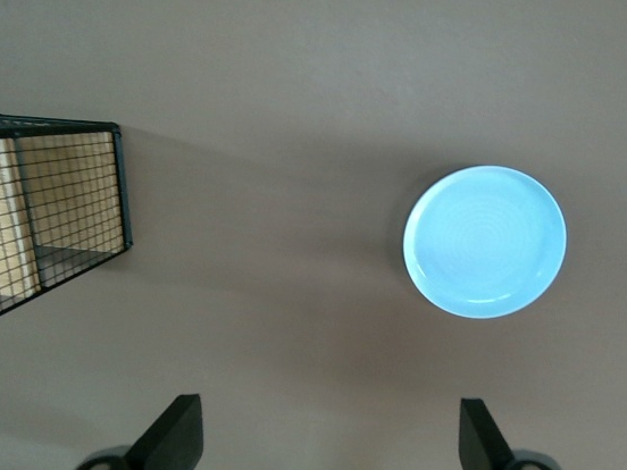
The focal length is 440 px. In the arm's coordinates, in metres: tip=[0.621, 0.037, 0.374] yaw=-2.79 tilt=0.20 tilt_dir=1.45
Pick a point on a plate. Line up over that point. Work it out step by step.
Plate: at (485, 240)
Spot straight below the gripper: (380, 207)
Offset right in the picture ≈ 0.126 m
Offset up in the picture ≈ -0.038 m
Picture right, in the arm's axes = (cos(yaw), sin(yaw)) = (cos(-2.79), sin(-2.79)) = (-0.939, -0.344)
Picture up, in the arm's axes = (-sin(yaw), cos(yaw)) = (0.344, -0.939)
Move = offset right × picture right + offset up × picture up = 0.126 × (-0.939, -0.344) + (-0.038) × (0.344, -0.939) = (-0.131, -0.008) m
Goal = tip + move = (0.621, 0.037) + (-0.131, -0.008) = (0.490, 0.029) m
Distance to move = √((-0.131)² + (-0.008)²) = 0.131 m
Already lined up (within 0.02 m)? 0.131 ≥ 0.02, so no
